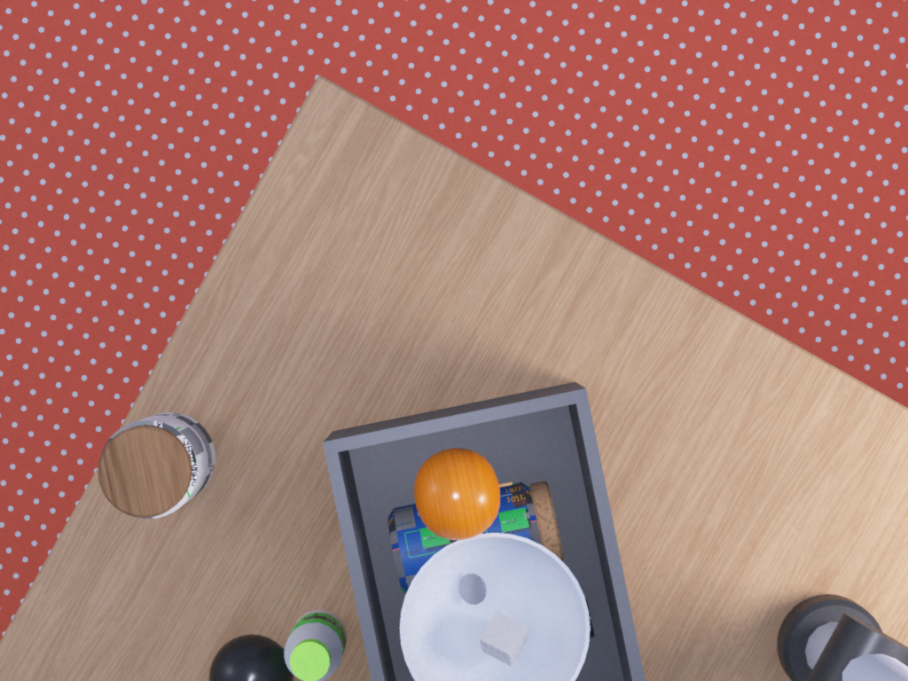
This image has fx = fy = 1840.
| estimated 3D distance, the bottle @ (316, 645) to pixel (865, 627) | 41 centimetres. |
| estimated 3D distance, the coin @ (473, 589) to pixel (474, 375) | 18 centimetres. |
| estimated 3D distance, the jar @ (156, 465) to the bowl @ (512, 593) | 29 centimetres. |
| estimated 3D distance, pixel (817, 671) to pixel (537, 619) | 21 centimetres. |
